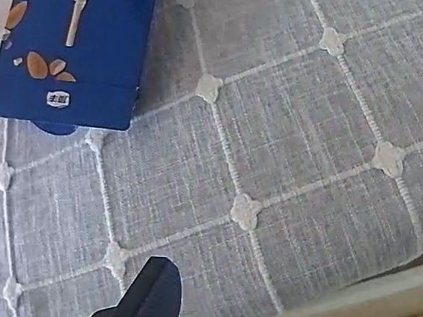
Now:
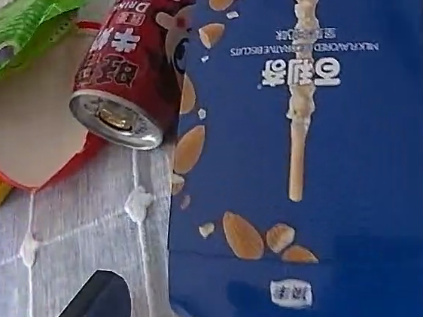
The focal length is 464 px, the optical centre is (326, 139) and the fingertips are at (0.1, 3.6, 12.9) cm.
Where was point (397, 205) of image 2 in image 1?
[122, 53]
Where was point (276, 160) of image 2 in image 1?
[63, 23]
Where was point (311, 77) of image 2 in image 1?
out of view
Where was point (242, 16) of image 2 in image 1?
out of view
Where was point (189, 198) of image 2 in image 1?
[11, 43]
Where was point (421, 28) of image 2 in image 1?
out of view
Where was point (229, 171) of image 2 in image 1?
[36, 28]
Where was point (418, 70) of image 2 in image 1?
out of view
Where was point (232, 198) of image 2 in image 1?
[35, 44]
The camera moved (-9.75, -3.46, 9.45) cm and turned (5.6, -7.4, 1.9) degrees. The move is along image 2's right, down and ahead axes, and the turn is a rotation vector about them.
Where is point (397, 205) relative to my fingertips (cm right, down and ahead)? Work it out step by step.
Match in image 1: (122, 53)
Lens distortion: too large to triangulate
Depth by eye ≈ 13.7 cm
Right of the camera = (x − centre x) × depth / focal length = (397 − 326) × 13.7 / 464 = 2.1 cm
Down from the camera = (y − centre y) × depth / focal length = (205 − 139) × 13.7 / 464 = 1.9 cm
From the fingertips = (right, down, depth) − fingertips = (2.1, 1.9, 13.7) − (0.1, 3.6, 12.9) = (2.0, -1.7, 0.8) cm
If I closed now, would that point be between the fingertips? maybe
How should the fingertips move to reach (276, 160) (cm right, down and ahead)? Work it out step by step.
Match in image 1: (63, 23)
Lens distortion: too large to triangulate
Depth by eye ≈ 14.3 cm
Right of the camera = (x − centre x) × depth / focal length = (276 − 326) × 14.3 / 464 = -1.5 cm
Down from the camera = (y − centre y) × depth / focal length = (160 − 139) × 14.3 / 464 = 0.6 cm
From the fingertips = (right, down, depth) − fingertips = (-1.5, 0.6, 14.3) − (0.1, 3.6, 12.9) = (-1.6, -3.0, 1.4) cm
If I closed now, would that point be between the fingertips? no
